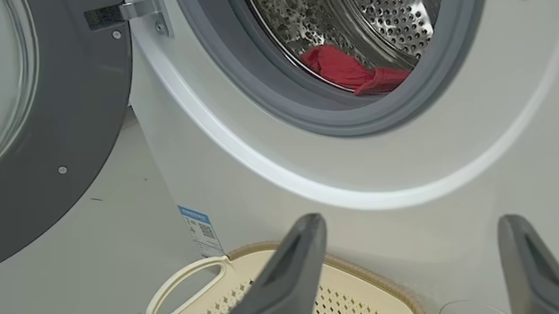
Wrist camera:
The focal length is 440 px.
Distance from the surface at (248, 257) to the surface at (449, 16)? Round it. 0.37 metres.
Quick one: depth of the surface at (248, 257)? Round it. 0.56 metres.
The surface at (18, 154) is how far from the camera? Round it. 0.47 metres.
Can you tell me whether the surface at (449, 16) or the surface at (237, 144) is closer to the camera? The surface at (449, 16).
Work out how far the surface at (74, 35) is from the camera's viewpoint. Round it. 0.48 metres.
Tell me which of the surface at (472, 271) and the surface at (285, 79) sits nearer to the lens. The surface at (472, 271).
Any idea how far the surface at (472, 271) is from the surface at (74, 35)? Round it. 0.44 metres.
